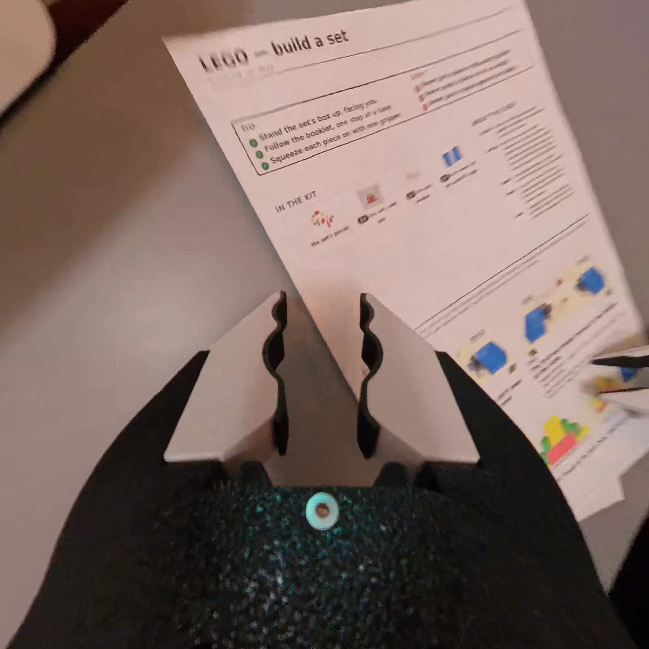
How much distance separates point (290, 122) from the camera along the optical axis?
16.9 centimetres

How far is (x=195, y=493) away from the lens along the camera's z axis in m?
0.06

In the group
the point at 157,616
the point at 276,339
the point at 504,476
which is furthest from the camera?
the point at 276,339

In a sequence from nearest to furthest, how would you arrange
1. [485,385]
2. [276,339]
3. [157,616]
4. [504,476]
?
[157,616]
[504,476]
[276,339]
[485,385]

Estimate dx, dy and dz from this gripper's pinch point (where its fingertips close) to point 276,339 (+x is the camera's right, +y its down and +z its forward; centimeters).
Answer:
(-1.8, 2.0, -5.0)

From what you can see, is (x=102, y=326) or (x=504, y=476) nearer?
(x=504, y=476)

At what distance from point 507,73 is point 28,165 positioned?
12.63 inches

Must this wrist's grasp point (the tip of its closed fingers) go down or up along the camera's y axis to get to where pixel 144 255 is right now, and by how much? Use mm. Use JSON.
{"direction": "up", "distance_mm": 23}

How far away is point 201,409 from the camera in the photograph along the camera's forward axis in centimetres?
7.4

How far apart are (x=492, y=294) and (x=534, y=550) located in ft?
0.66

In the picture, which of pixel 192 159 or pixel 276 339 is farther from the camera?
pixel 192 159

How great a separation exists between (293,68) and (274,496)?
8.82 inches

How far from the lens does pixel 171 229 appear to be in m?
0.15

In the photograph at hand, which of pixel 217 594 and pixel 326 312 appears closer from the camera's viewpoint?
pixel 217 594

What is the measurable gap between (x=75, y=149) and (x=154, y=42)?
0.07 meters

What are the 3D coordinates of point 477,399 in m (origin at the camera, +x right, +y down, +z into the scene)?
(0.043, 0.021, 0.077)

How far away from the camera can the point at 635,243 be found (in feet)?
0.84

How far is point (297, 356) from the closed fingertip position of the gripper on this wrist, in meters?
0.04

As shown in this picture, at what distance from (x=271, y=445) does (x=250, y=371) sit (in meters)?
0.02

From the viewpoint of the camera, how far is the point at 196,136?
155mm

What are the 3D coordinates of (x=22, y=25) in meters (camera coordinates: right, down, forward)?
(-0.145, -0.144, 0.131)

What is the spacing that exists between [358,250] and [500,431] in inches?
5.49

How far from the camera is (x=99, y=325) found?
14.5cm

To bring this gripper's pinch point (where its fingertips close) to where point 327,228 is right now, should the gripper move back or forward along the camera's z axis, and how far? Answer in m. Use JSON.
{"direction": "forward", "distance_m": 0.024}

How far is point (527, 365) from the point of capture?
8.91 inches

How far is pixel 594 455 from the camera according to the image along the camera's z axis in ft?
0.82

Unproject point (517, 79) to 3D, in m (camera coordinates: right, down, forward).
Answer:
(0.152, -0.193, 0.215)
